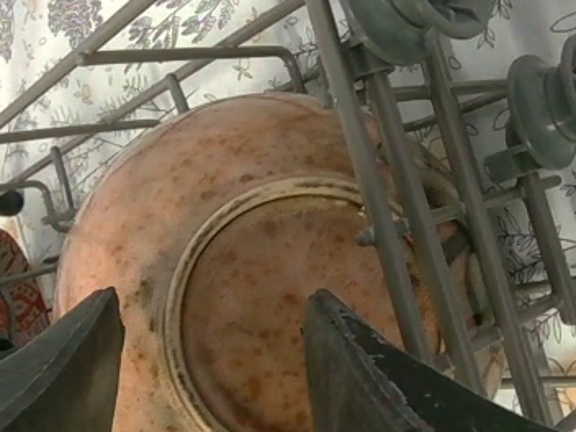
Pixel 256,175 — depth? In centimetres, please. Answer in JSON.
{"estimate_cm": 15.9}

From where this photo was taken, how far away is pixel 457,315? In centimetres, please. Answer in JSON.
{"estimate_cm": 15.3}

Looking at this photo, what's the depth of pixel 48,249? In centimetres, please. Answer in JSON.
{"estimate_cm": 43.2}

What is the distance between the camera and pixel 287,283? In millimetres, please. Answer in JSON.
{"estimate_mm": 157}

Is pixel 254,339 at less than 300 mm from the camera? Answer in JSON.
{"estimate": true}

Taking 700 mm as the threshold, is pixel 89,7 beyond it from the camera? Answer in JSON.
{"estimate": false}

